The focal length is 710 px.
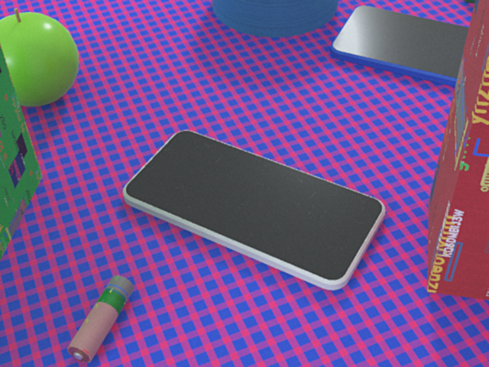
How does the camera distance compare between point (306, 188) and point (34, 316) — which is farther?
point (306, 188)

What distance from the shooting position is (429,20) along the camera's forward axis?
59.1 centimetres

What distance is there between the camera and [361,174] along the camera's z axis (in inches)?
18.68

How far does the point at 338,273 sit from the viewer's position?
1.332 ft

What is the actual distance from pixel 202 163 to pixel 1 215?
13.2 centimetres

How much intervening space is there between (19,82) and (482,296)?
13.20 inches

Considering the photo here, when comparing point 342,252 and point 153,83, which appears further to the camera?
point 153,83

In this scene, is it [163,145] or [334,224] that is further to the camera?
[163,145]

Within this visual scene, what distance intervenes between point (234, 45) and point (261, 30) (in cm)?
2.6

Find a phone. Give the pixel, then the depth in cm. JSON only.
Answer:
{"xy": [258, 207], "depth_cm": 44.4}

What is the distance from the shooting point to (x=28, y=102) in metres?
0.511

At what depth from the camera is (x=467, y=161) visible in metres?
0.331

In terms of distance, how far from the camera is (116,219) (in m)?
0.451

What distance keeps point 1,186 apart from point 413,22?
36.0 centimetres

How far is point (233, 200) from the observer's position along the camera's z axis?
0.449 m

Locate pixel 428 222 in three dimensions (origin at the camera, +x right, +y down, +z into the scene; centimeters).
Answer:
(11.5, 2.5, 44.1)

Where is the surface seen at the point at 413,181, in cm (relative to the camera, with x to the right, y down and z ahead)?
(11.2, -0.1, 46.9)

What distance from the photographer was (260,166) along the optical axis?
471 mm
